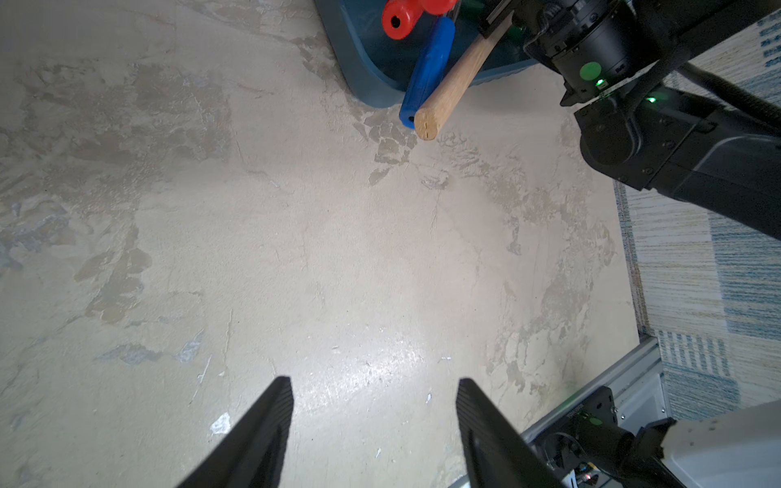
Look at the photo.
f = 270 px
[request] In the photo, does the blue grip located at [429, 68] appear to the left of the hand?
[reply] No
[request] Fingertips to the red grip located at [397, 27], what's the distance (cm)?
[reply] Estimated at 23.2 cm.
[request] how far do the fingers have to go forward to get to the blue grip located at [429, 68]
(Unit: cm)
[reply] I'd say 23.1 cm.
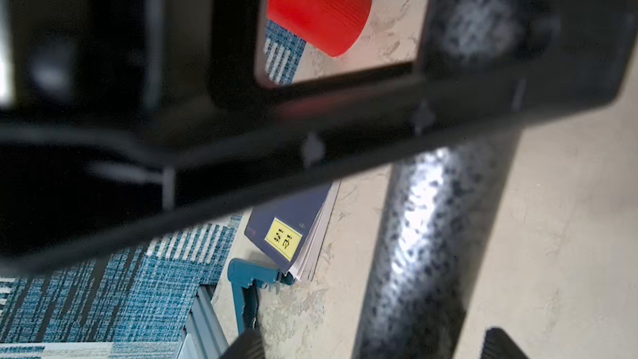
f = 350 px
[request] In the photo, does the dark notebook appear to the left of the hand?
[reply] Yes
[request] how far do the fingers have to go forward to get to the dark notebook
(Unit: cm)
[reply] I'd say 29.4 cm.
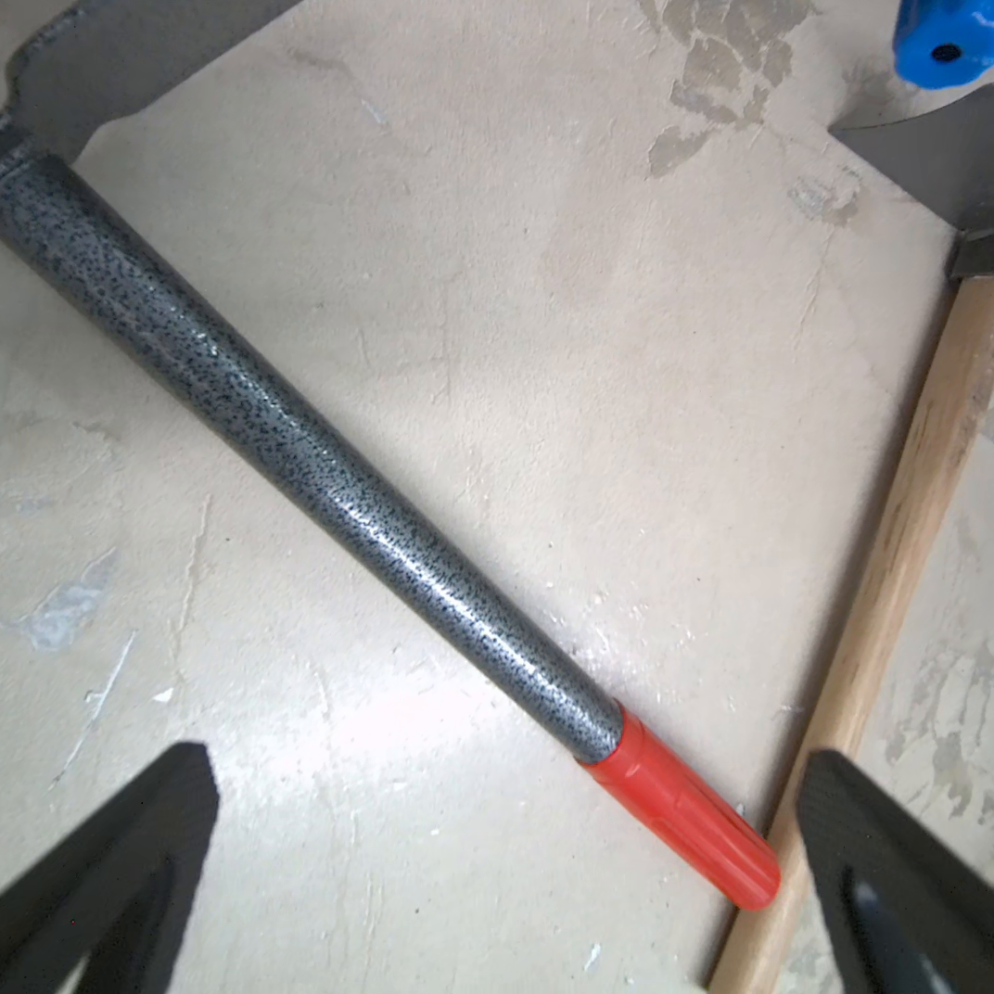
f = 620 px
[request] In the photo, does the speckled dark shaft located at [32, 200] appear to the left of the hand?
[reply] Yes
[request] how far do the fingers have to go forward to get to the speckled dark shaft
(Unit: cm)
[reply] I'd say 7.9 cm.
